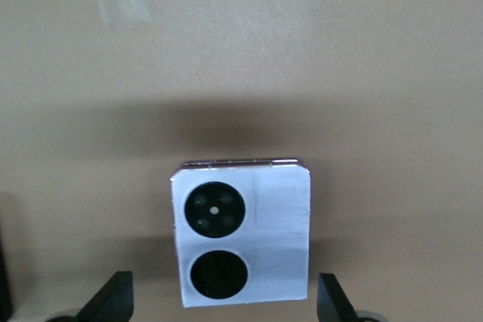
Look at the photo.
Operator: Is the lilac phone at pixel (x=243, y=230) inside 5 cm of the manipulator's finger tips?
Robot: yes
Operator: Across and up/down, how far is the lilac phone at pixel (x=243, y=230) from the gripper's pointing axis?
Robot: right by 0.9 cm, up by 2.4 cm
